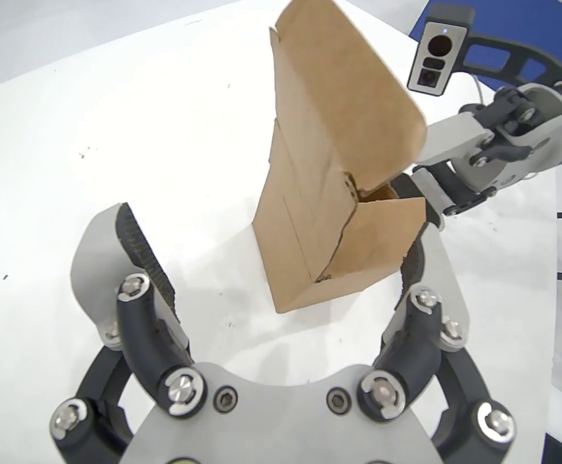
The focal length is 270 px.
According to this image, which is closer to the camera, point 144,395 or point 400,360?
point 400,360

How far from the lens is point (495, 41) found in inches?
7.37

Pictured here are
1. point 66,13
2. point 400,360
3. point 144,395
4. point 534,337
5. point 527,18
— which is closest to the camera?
point 400,360

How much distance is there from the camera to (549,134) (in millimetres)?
146

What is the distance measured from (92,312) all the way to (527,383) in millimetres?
334

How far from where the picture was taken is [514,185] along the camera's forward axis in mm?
359

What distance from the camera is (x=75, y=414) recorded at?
6.5 cm

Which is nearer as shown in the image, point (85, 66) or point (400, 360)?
point (400, 360)

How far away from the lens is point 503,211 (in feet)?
1.075

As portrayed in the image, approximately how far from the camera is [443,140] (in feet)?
0.482

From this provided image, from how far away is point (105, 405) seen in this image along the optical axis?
7.2 cm

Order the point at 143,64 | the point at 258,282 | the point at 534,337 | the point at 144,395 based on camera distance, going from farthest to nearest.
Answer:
the point at 143,64 > the point at 534,337 > the point at 258,282 > the point at 144,395

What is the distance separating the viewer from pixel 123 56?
0.291 metres

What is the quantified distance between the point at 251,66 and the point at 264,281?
0.288 m

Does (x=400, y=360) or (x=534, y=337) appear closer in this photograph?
(x=400, y=360)

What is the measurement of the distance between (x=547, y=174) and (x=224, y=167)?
0.506 meters

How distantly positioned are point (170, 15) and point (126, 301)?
6.784 feet

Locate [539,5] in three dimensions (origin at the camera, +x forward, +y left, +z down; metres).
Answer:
(0.832, -0.968, -0.839)

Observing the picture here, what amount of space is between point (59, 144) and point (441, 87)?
1.121 feet

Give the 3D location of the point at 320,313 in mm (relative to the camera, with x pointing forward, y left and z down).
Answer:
(213, -31, 63)

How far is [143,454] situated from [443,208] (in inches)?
8.43

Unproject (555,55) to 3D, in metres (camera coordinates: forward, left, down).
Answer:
(0.897, -1.070, -0.681)

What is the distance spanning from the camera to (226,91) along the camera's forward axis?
0.304 meters
